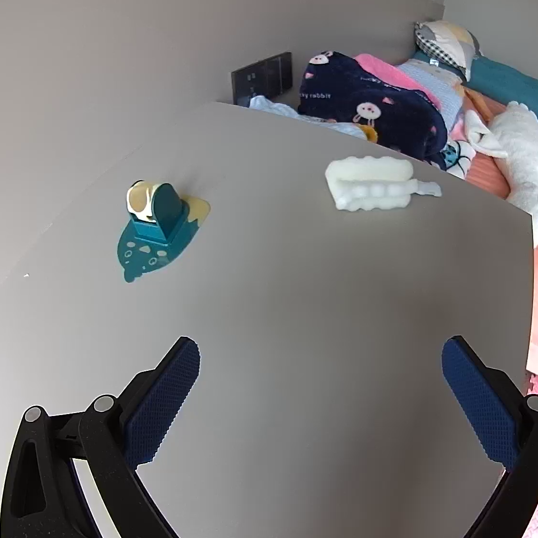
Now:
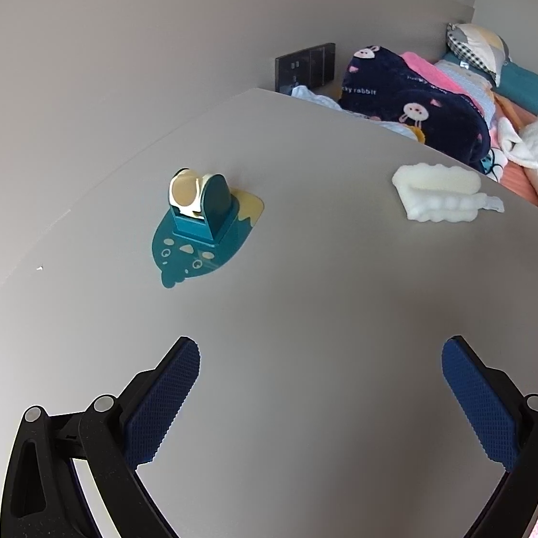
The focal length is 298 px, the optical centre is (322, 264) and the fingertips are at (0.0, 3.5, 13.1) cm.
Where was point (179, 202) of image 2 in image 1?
[135, 209]
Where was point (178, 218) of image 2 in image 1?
[137, 224]
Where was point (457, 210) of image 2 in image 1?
[386, 197]
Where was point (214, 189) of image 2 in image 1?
[163, 196]
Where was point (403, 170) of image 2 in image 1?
[333, 164]
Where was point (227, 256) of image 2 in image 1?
[176, 254]
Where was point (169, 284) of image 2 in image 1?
[130, 279]
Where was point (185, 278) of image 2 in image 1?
[143, 273]
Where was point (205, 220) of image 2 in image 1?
[157, 223]
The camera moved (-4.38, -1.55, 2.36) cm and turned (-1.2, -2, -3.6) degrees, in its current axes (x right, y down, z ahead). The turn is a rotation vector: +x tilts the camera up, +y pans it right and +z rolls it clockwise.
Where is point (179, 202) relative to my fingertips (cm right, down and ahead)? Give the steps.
Match in image 1: (135, 209)
Lens distortion: too large to triangulate
Estimated depth ≈ 18.7 cm
Right of the camera ≈ -9.9 cm
Down from the camera ≈ -4.3 cm
Offset = (right, down, depth) − fingertips = (-9.9, -4.3, 18.7) − (0.0, 3.5, 13.1) = (-9.9, -7.8, 5.6) cm
Would the fingertips close on that exact spot? no
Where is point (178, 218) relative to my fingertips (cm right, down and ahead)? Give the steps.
Match in image 1: (137, 224)
Lens distortion: too large to triangulate
Estimated depth ≈ 20.4 cm
Right of the camera ≈ -10.8 cm
Down from the camera ≈ -3.4 cm
Offset = (right, down, depth) − fingertips = (-10.8, -3.4, 20.4) − (0.0, 3.5, 13.1) = (-10.8, -6.9, 7.3) cm
Would the fingertips close on that exact spot? no
